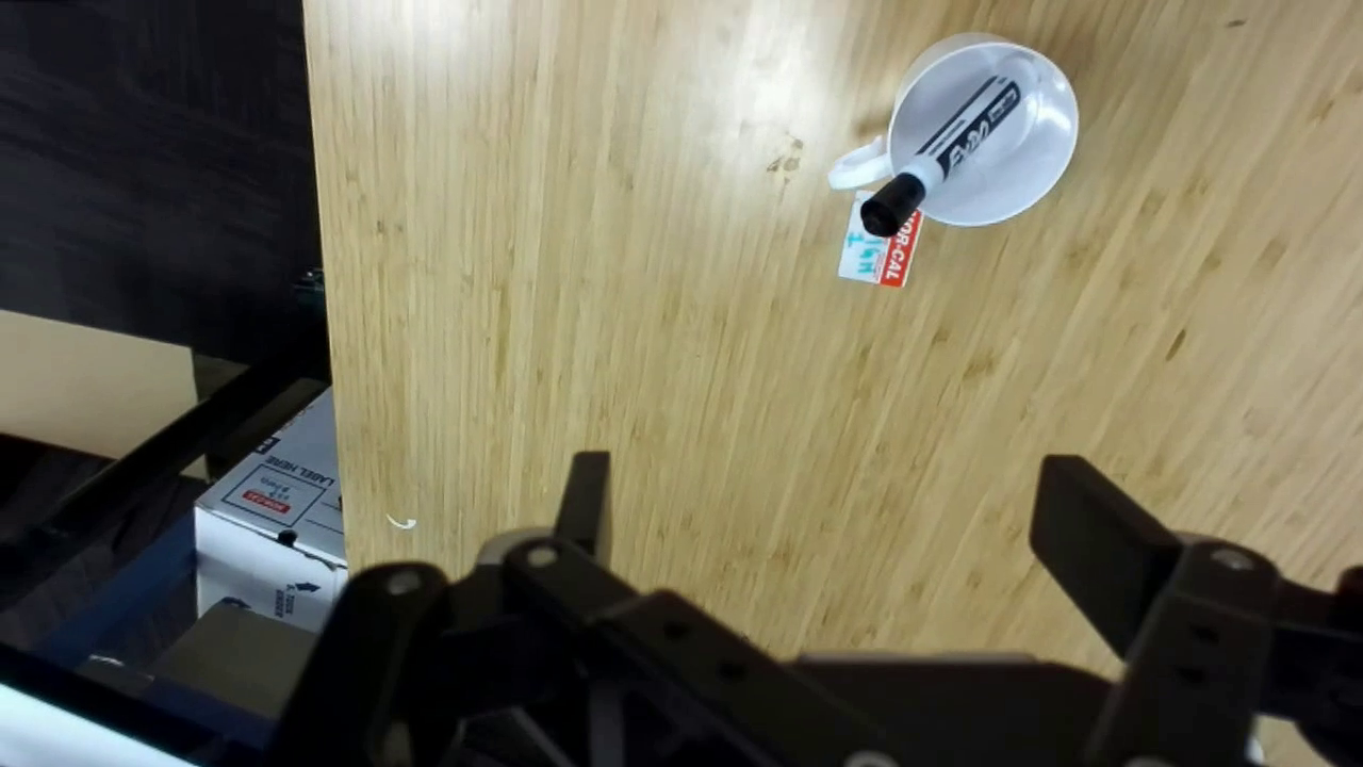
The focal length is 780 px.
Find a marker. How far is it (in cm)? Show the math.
Pixel: (947, 154)
Endpoints: (867, 231), (1029, 65)
Size in pixels = √((1029 − 867)² + (231 − 65)²) = 232 px
True size ≈ 9.4 cm
Distance = focal length × true size / size in pixels = 780 × 9.4 / 232 = 31.6 cm
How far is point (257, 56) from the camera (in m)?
1.205
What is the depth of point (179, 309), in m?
1.499
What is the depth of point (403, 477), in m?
0.609
